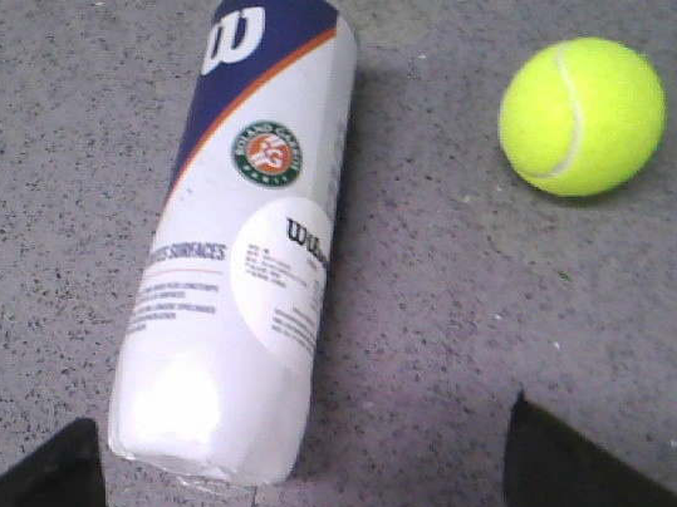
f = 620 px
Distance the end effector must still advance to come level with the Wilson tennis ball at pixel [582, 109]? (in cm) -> 16.6 centimetres from the fingertips.
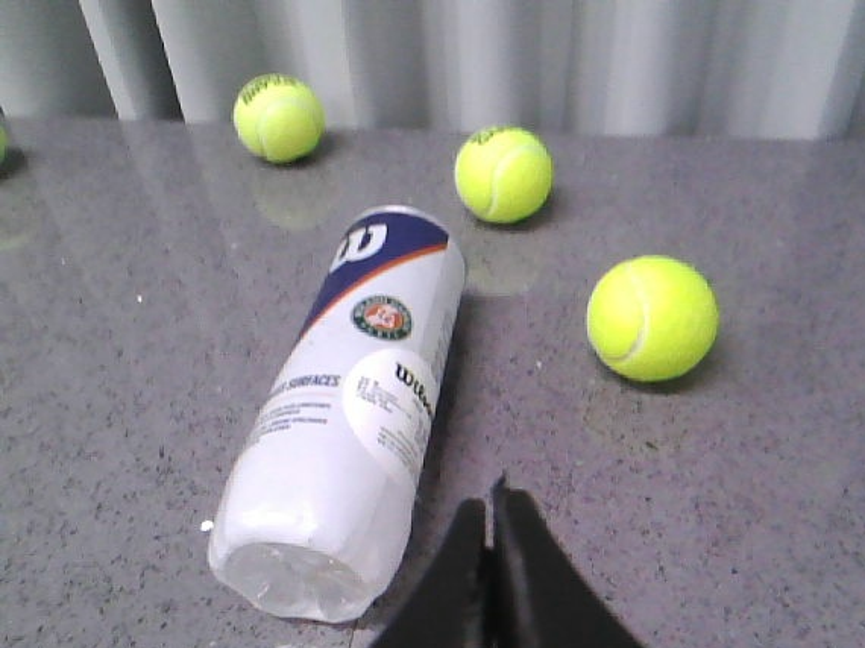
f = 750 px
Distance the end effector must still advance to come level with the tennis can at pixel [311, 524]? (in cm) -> 12.5 centimetres from the fingertips.
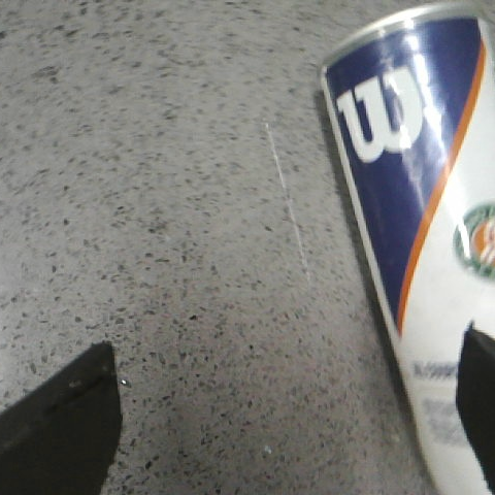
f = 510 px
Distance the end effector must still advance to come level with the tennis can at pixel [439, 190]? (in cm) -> 8.5 centimetres from the fingertips.
